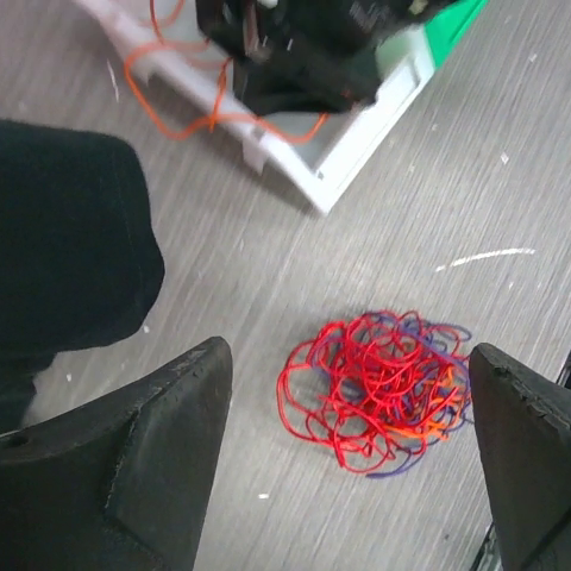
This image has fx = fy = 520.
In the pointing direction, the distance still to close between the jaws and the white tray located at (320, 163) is 174 millimeters.
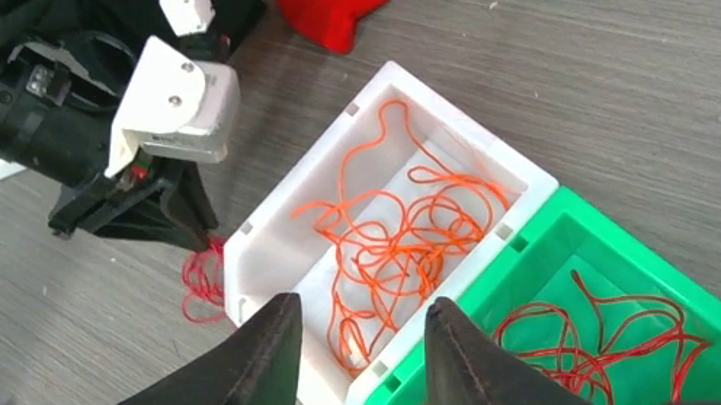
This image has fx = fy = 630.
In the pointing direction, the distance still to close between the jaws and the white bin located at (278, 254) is 151 millimeters.
